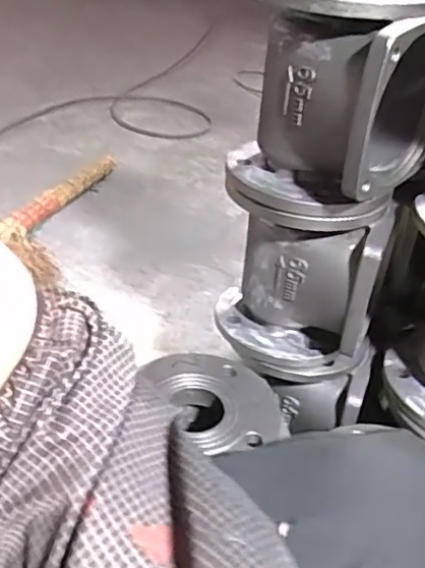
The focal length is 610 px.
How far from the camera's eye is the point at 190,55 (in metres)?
2.28

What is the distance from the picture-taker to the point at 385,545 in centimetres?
24.9

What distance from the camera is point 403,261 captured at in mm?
750

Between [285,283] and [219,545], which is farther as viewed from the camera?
[285,283]

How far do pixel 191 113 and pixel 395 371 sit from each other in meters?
1.31

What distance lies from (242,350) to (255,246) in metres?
0.13

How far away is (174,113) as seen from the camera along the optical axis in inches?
71.08

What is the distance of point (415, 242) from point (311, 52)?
32.6cm

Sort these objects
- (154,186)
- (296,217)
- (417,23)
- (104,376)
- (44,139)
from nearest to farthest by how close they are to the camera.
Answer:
(104,376)
(417,23)
(296,217)
(154,186)
(44,139)

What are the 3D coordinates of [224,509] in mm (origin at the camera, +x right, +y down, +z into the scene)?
(4, 78, 213)

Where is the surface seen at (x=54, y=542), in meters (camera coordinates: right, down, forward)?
(-0.056, 0.091, 0.219)

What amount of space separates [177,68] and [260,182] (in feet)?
6.26

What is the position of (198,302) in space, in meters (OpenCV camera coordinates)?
(-0.026, 0.035, 1.160)

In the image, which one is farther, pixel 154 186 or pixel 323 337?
pixel 154 186

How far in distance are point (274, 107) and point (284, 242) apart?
0.14 metres

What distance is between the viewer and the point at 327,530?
0.828ft

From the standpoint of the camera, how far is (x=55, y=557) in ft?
0.71

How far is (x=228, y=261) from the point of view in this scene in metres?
1.23

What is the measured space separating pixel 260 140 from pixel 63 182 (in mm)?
841

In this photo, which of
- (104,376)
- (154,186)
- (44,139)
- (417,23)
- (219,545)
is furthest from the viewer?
(44,139)

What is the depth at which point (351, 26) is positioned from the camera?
48.6cm

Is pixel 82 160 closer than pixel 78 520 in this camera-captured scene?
No

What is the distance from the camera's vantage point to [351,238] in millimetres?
620
